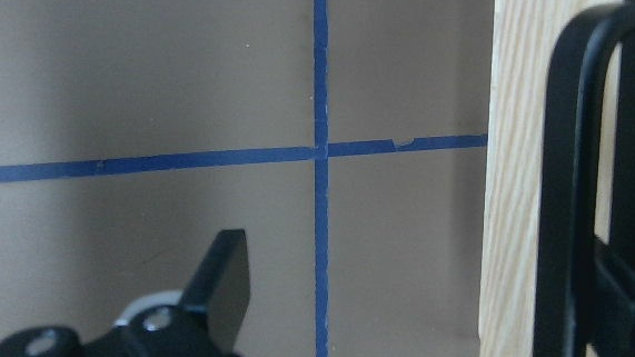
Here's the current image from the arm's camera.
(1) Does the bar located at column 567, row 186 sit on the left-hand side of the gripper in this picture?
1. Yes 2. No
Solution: 2. No
